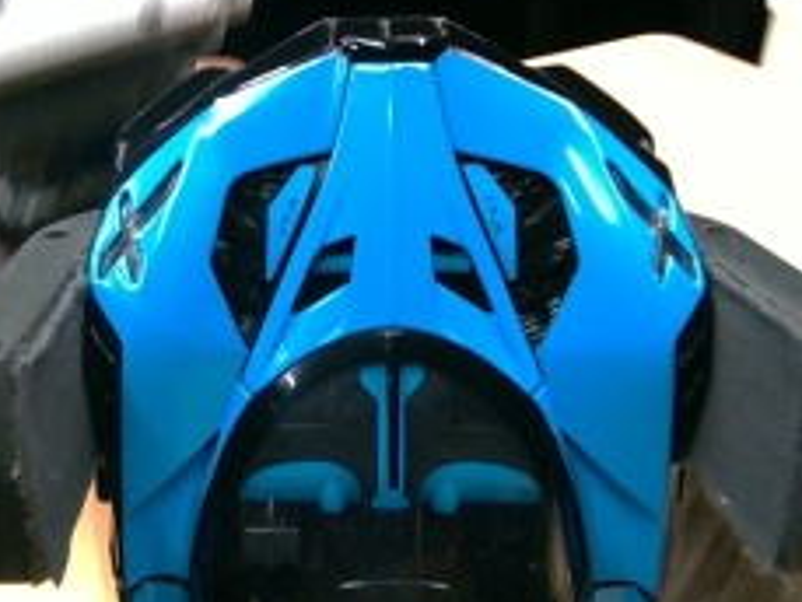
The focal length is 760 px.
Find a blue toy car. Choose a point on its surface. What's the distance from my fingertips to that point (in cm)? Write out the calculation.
Where the fingertips would meet: at (374, 243), depth: about 11.2 cm
Blue toy car: at (401, 344), depth: about 7.1 cm
Ahead = object depth - fingertip depth = 7.1 - 11.2 = -4.1 cm
Right of the fingertips: about -0.1 cm
Down from the fingertips: about 0.7 cm
Straight-line distance = sqrt(ahead^2 + right^2 + down^2) = sqrt((-4.1)^2 + (-0.1)^2 + 0.7^2) = 4.2 cm
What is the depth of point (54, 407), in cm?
7.0
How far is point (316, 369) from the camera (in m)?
0.07
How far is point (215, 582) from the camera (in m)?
0.07
